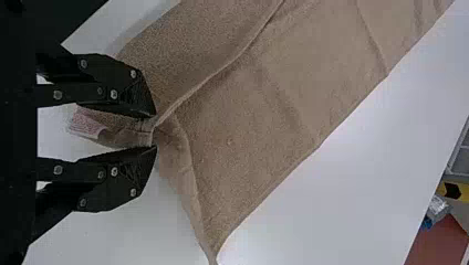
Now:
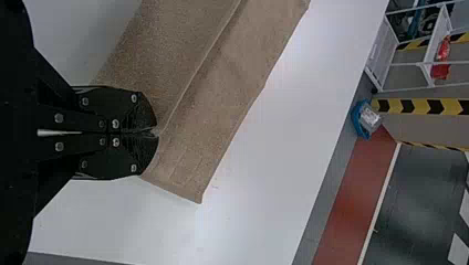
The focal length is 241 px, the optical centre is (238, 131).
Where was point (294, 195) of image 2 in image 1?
out of view
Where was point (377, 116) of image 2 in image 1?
[444, 203]
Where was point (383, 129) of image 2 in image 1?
[452, 220]
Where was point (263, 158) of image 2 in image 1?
out of view
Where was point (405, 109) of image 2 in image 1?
out of view
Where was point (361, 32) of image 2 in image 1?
[435, 142]
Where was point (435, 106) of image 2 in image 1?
out of view
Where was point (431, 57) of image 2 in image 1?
out of view
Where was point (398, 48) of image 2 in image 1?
out of view
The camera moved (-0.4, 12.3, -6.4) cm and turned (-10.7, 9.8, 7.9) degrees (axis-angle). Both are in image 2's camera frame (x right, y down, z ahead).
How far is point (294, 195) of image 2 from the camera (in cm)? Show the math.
Same point in image 1: out of view, so can't triangulate
Depth by eye ≈ 49.8 cm
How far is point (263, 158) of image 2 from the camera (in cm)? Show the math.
Same point in image 1: out of view, so can't triangulate
Depth by eye ≈ 43.7 cm
